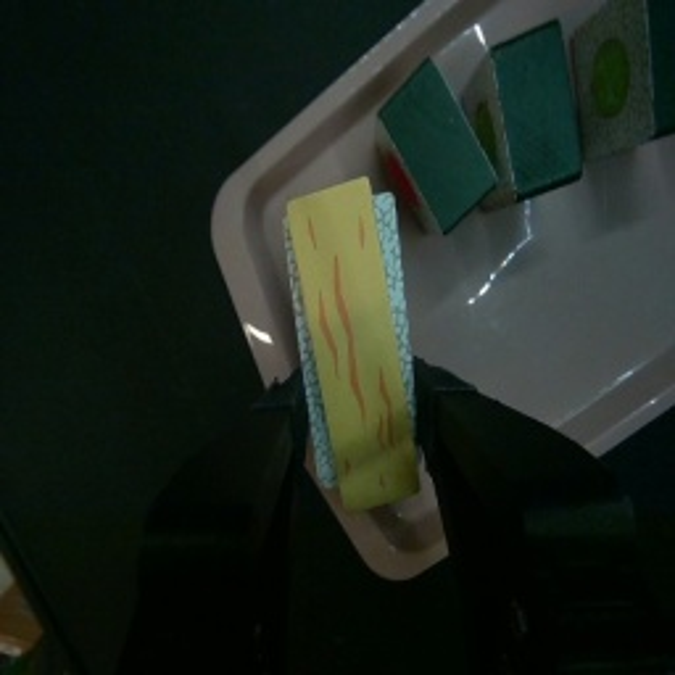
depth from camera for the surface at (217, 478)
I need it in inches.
around 3.2 in

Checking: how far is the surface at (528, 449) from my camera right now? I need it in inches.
around 3.4 in

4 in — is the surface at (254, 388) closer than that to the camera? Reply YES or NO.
NO

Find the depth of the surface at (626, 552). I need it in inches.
around 2.8 in

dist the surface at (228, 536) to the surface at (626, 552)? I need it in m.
around 0.069 m

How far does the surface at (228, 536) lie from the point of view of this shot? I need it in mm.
around 71 mm

